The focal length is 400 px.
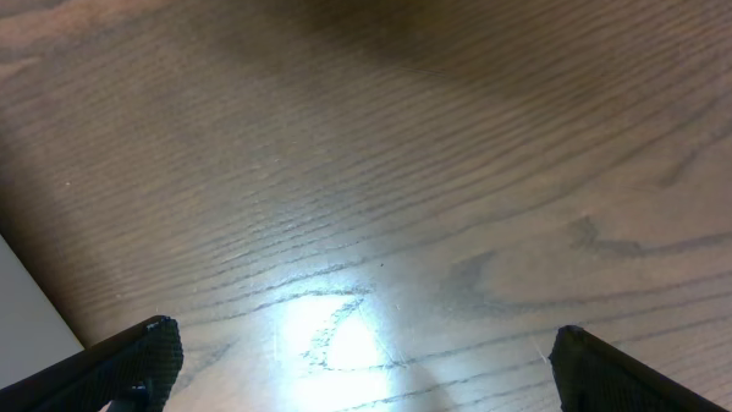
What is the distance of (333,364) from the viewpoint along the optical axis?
9.33 inches

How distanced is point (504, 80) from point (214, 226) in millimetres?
174

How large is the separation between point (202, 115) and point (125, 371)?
0.16 metres

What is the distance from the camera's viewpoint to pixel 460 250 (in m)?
0.22

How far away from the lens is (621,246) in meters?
0.22

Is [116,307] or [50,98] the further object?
[116,307]

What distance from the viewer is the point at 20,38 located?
200 millimetres

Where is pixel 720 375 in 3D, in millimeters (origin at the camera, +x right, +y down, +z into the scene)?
(214, 103, 239)

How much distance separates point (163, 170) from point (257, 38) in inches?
3.41

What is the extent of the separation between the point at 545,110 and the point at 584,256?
0.279ft

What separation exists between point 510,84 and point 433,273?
10.9 cm

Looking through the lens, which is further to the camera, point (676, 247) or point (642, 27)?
point (676, 247)

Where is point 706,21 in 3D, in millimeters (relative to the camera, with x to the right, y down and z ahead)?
(171, -93, 199)

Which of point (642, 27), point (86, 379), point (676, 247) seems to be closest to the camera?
point (86, 379)

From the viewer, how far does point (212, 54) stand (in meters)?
0.20

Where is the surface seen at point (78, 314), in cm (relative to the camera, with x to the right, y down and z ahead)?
(-16.9, 6.4, 23.0)

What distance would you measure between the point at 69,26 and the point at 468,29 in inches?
7.99

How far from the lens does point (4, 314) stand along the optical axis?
195mm

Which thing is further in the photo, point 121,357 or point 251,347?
point 251,347

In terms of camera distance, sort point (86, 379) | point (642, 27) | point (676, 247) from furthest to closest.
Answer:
point (676, 247)
point (642, 27)
point (86, 379)

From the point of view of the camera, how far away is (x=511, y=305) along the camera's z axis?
0.23 metres

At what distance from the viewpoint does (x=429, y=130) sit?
0.688 feet

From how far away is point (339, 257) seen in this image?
0.22m
